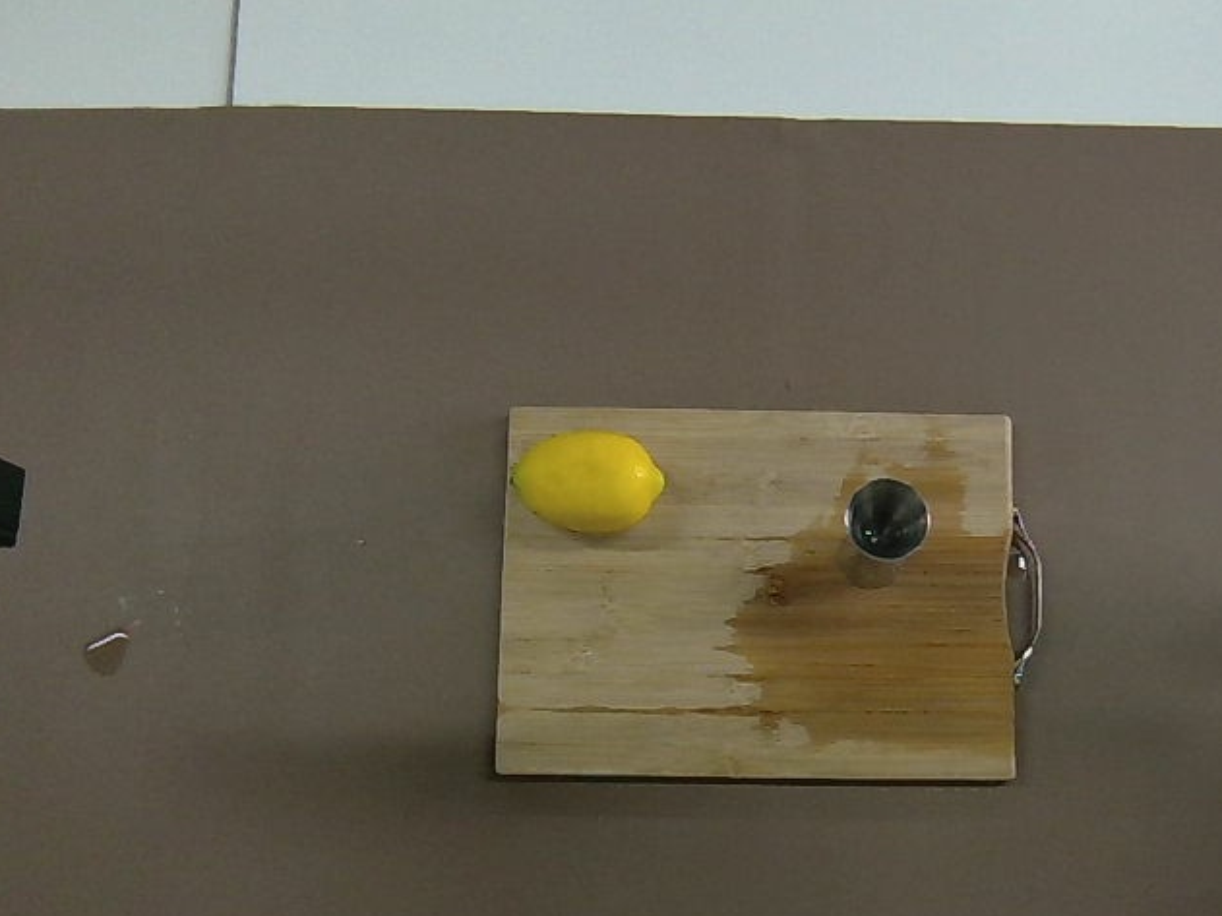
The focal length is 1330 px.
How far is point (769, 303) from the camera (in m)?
0.917
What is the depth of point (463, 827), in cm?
86.1
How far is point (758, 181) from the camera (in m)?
0.925
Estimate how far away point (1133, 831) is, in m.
0.863
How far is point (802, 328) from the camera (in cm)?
91.1
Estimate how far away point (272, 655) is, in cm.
87.3
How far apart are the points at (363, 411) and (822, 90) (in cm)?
39.2
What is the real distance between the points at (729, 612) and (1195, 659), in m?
0.313
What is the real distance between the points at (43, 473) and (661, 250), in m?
0.442
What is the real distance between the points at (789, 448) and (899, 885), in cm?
29.6
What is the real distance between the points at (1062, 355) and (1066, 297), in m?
0.044
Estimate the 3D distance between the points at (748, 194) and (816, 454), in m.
0.197
